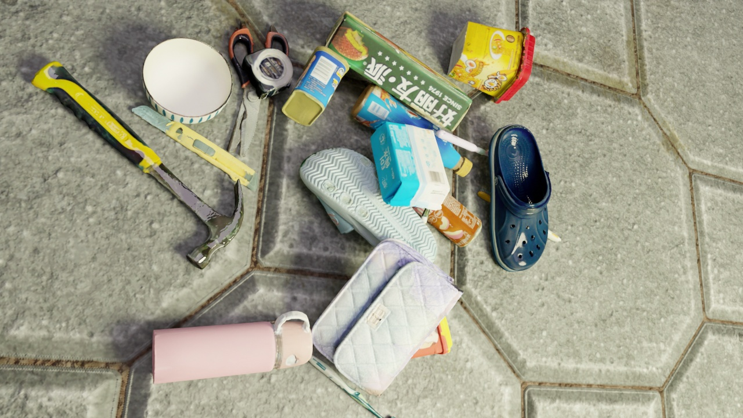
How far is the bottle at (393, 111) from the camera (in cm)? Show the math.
Opposite edges: (358, 97), (471, 168)
Physical size parallel to the image plane ~ 21.9 cm
Size in the image = sqrt((471 - 358)**2 + (168 - 97)**2) = 133 px
Focal length ~ 530 px
Distance from the camera = focal length * physical size / size in the image = 530 * 21.9 / 133 = 87.3 cm
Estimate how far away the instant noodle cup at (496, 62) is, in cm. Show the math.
Opposite edges: (449, 64), (532, 63)
Physical size parallel to the image plane ~ 15.0 cm
Size in the image = sqrt((532 - 449)**2 + (64 - 63)**2) = 83 px
Distance from the camera = focal length * physical size / size in the image = 530 * 15.0 / 83 = 95.8 cm
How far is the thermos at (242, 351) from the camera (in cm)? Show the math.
Opposite edges: (151, 359), (312, 336)
Physical size parallel to the image plane ~ 20.8 cm
Size in the image = sqrt((312 - 151)**2 + (359 - 336)**2) = 163 px
Distance from the camera = focal length * physical size / size in the image = 530 * 20.8 / 163 = 67.6 cm
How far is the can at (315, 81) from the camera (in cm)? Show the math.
Opposite edges: (335, 52), (294, 121)
Physical size parallel to the image plane ~ 12.0 cm
Size in the image = sqrt((335 - 294)**2 + (121 - 52)**2) = 80 px
Distance from the camera = focal length * physical size / size in the image = 530 * 12.0 / 80 = 79.5 cm
